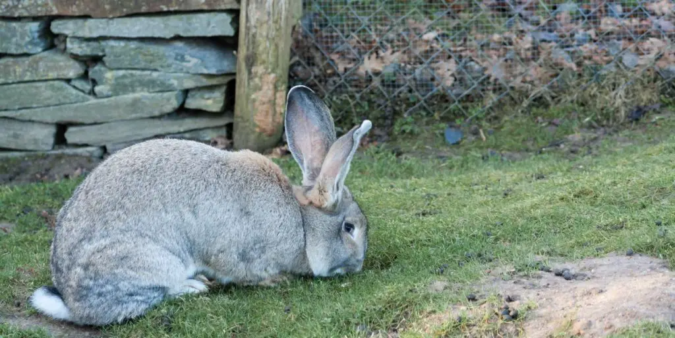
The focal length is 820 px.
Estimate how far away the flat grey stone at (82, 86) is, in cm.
837.5
